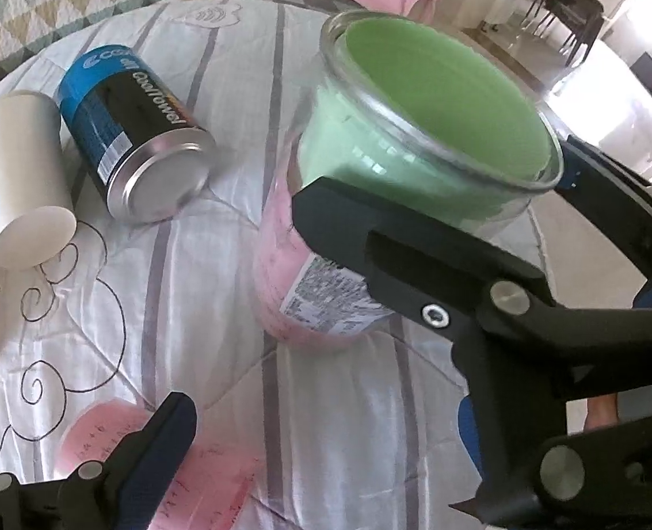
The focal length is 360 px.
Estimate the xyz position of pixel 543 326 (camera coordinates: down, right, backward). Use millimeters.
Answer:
(9, 35, -48)

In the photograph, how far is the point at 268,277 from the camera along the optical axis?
132 mm

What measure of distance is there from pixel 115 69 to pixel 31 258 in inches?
4.36

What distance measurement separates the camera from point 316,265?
10.5cm

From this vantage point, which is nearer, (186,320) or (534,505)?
(534,505)

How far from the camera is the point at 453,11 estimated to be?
72.44 inches

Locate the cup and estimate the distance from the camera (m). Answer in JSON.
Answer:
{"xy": [391, 178], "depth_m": 0.073}

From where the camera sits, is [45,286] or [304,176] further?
[45,286]

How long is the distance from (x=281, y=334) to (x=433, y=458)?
100 mm

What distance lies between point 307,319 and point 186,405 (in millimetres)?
55

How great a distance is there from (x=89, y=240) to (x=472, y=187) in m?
0.185

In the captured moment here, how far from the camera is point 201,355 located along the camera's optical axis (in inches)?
6.05

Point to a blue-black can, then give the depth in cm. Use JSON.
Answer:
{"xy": [137, 132], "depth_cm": 13.3}

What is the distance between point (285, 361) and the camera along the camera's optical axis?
0.161 meters

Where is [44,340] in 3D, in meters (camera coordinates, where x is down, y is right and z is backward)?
(0.034, -0.144, -0.136)

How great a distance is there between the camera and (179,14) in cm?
26.4

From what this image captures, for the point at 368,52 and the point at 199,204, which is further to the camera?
the point at 199,204

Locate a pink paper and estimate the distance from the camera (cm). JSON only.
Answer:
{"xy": [195, 495], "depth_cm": 8.3}

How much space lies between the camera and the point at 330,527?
0.131 meters

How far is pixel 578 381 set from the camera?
48mm
